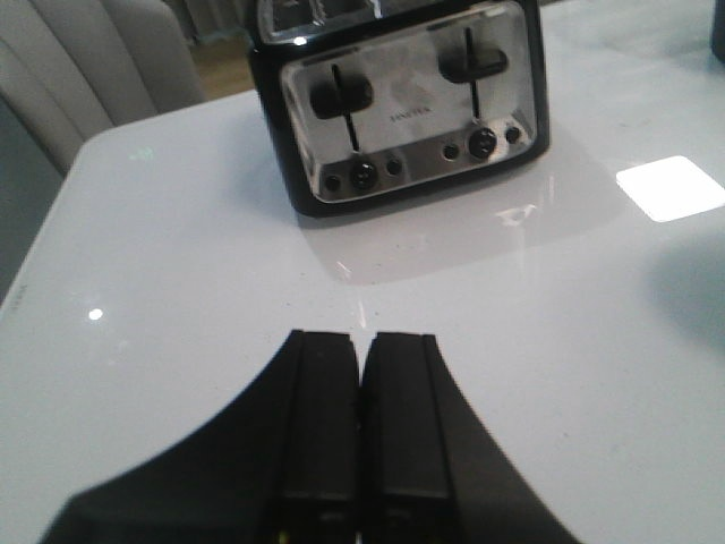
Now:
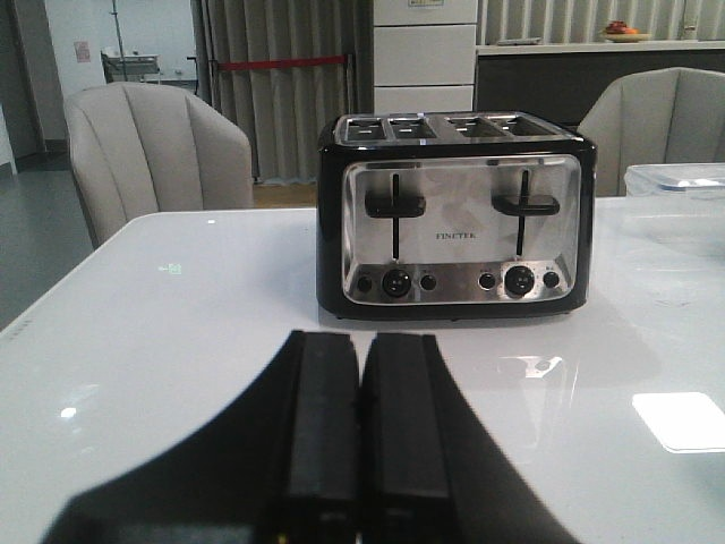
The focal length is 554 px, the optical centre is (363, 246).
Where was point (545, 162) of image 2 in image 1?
[487, 14]
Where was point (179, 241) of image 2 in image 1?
[137, 162]
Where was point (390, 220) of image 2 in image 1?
[340, 116]
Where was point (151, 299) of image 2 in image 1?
[130, 236]
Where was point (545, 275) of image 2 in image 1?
[506, 132]
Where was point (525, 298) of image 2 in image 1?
[490, 160]
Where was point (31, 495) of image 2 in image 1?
[85, 459]
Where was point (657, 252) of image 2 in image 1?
[618, 62]
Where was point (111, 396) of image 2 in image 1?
[125, 347]
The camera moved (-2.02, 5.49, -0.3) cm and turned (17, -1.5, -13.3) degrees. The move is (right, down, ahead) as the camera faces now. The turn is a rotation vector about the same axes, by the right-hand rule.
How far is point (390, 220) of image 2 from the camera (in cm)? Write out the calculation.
In image 1: (340, 116)
Lens distortion: small
With the camera's turn undone = (340, 116) rotated by (-17, 1.5, 13.3) degrees = (366, 281)
Parallax in y = 281 - 220 = 61 px
Pixels from centre = 281 - 246 = 35 px
Depth = (focal length · move down - pixels from centre · move ahead) / parallax = (554 · 5.49 - 35 · (-0.3)) / 61 = (3041.46 - (-10.5)) / 61 = 3051.96 / 61 = 50.0 cm
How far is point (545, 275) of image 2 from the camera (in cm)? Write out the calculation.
In image 1: (506, 132)
Lens distortion: small
With the camera's turn undone = (506, 132) rotated by (-17, 1.5, 13.3) degrees = (524, 334)
Parallax in y = 334 - 275 = 59 px
Pixels from centre = 334 - 246 = 88 px
Depth = (focal length · move down - pixels from centre · move ahead) / parallax = (554 · 5.49 - 88 · (-0.3)) / 59 = (3041.46 - (-26.4)) / 59 = 3067.86 / 59 = 52.0 cm
